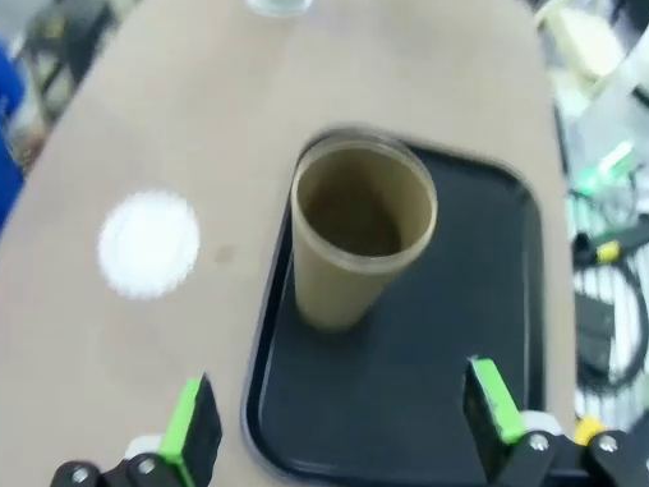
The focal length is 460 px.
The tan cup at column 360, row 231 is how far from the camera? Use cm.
About 36.5 centimeters.

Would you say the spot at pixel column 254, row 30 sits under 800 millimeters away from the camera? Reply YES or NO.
YES.

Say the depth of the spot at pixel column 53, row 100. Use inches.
About 56.1 inches.

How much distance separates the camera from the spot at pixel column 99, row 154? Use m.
About 0.445 meters.

